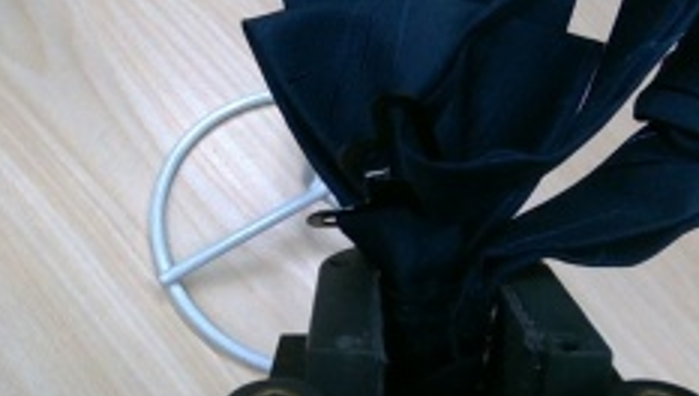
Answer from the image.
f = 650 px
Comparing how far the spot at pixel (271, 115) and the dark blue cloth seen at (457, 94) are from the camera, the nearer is the dark blue cloth seen at (457, 94).
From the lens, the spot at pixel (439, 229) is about 9 cm away.
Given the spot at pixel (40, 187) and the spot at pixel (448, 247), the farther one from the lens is the spot at pixel (40, 187).
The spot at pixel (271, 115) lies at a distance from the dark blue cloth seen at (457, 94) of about 22 cm.
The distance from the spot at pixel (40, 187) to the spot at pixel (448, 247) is 22 cm.
